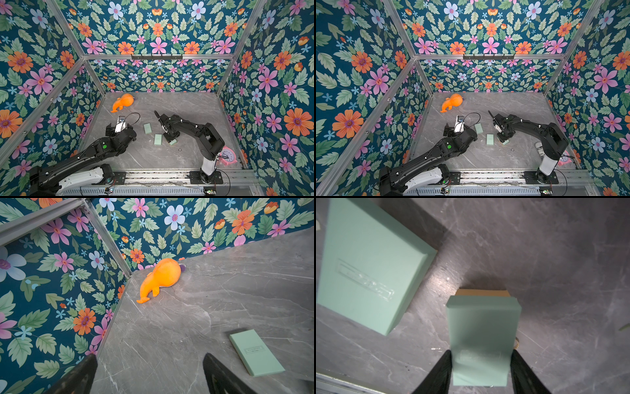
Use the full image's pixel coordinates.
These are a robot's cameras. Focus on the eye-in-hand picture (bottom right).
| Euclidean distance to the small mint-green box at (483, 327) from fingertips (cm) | 3 |
